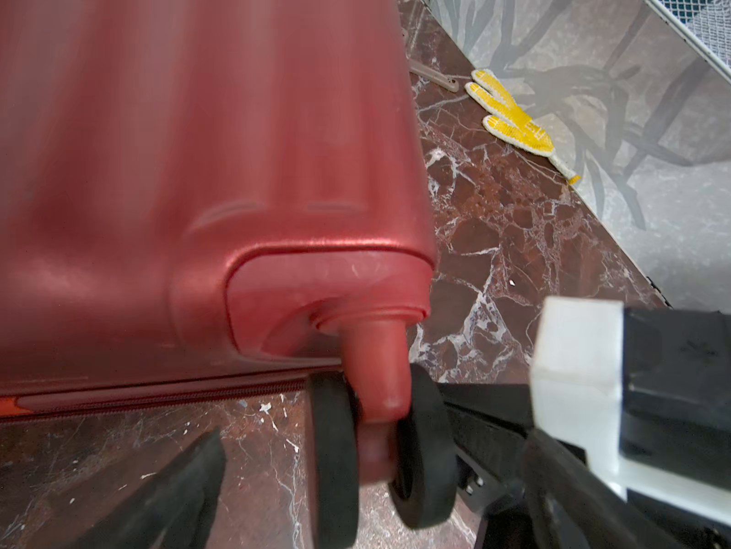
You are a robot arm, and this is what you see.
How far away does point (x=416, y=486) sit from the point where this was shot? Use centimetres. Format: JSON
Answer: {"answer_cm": 10.4}
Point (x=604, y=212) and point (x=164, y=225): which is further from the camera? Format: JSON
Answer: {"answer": "point (x=604, y=212)"}
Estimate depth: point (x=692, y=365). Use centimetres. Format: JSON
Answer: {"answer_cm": 6.8}
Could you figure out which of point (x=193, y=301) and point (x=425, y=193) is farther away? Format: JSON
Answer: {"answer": "point (x=425, y=193)"}
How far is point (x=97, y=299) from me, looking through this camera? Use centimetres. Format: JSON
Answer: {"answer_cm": 8.5}
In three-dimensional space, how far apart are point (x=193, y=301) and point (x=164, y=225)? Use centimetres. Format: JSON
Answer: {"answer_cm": 2.2}
